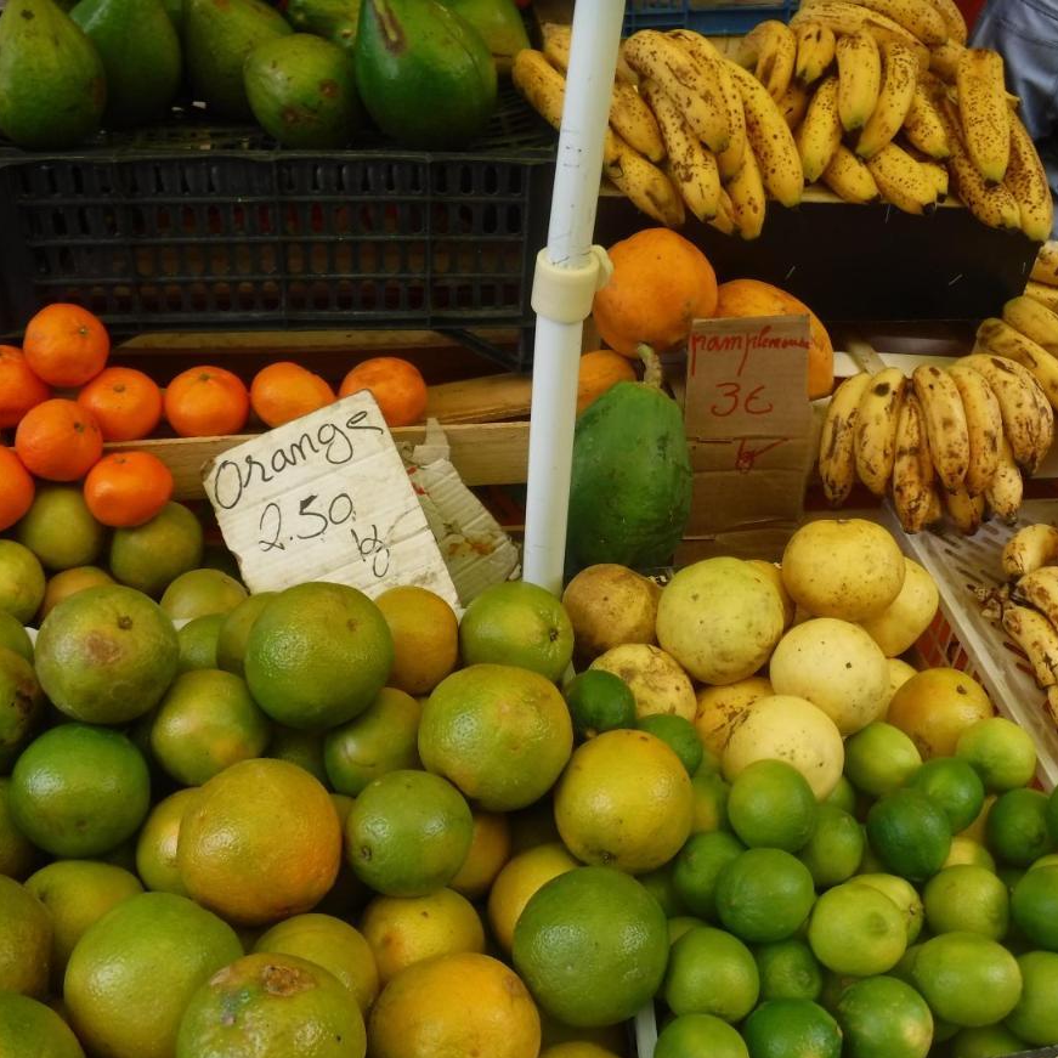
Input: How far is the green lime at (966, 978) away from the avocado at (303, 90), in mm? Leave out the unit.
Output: 781
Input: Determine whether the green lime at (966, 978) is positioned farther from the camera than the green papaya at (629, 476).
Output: No.
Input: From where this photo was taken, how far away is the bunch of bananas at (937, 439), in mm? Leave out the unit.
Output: 1201
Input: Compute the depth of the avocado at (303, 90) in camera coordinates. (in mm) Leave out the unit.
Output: 1111
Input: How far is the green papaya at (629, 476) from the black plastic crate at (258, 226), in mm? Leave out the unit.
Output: 349
